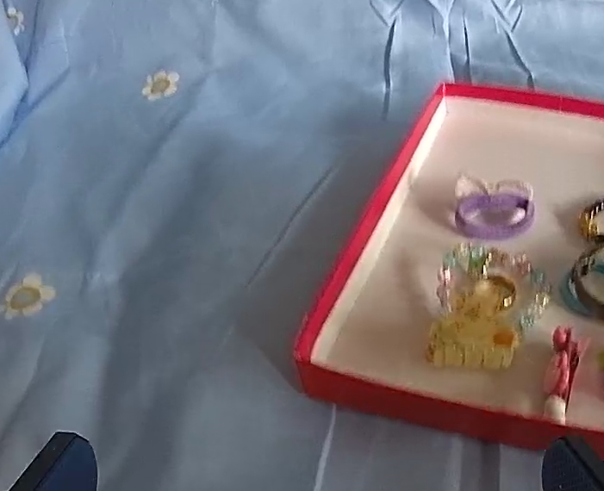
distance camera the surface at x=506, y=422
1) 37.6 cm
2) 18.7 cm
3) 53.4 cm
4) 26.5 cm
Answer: 2
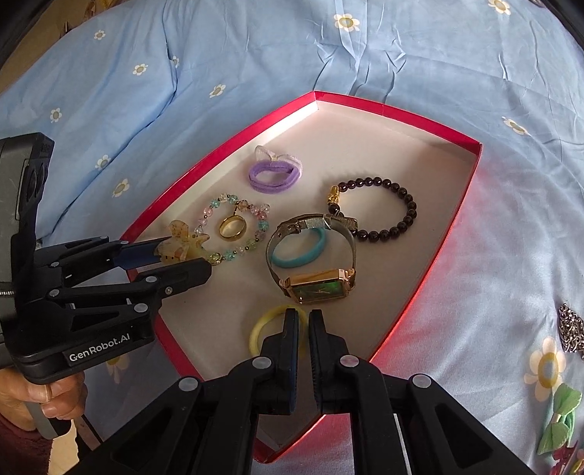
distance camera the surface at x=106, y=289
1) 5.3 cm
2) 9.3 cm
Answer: 2
